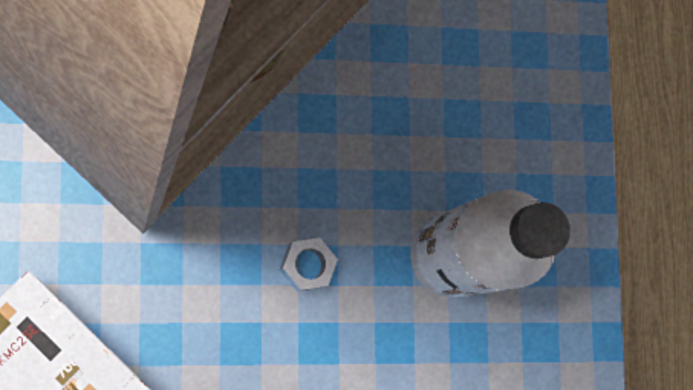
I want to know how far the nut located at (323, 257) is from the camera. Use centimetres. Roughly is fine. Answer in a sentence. The estimated depth of the nut located at (323, 257) from the camera is 70 centimeters.
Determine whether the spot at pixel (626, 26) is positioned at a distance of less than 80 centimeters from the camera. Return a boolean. false
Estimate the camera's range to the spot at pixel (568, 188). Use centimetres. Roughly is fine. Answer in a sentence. Relative to the camera, the spot at pixel (568, 188) sits at a depth of 76 centimeters.
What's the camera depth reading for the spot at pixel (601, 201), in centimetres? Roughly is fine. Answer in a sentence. From where the picture was taken, the spot at pixel (601, 201) is about 76 centimeters away.
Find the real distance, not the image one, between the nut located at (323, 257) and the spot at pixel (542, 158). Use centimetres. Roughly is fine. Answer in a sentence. The vector from the nut located at (323, 257) to the spot at pixel (542, 158) has a length of 18 centimeters.
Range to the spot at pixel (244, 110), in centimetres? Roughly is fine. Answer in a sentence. The z-distance from the camera to the spot at pixel (244, 110) is 70 centimeters.
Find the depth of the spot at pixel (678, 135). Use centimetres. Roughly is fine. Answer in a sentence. The spot at pixel (678, 135) lies at roughly 159 centimeters from the camera.
